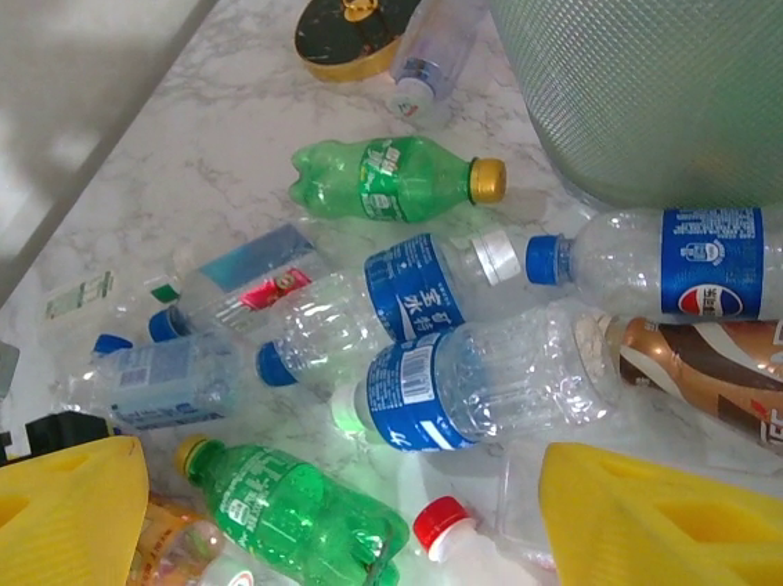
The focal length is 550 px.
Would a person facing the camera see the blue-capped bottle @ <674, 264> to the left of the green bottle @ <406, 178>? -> Yes
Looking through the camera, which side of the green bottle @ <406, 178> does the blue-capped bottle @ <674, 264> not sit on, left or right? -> Left
